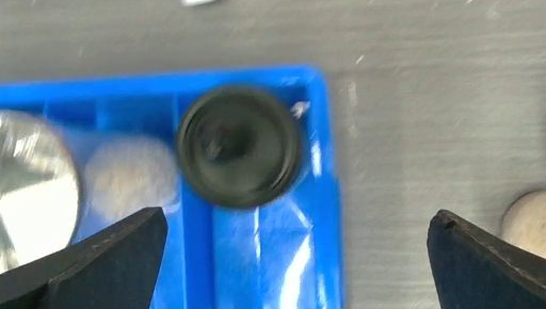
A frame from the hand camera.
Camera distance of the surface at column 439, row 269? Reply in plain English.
Roughly 13.3 centimeters from the viewpoint.

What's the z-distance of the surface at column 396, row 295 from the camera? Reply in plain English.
Maybe 32.0 centimeters.

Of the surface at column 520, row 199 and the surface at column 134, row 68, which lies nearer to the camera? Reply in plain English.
The surface at column 520, row 199 is the nearer one.

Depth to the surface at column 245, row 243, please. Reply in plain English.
I'd say 33.3 centimeters.

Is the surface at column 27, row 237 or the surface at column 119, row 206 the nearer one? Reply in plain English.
That would be the surface at column 27, row 237.

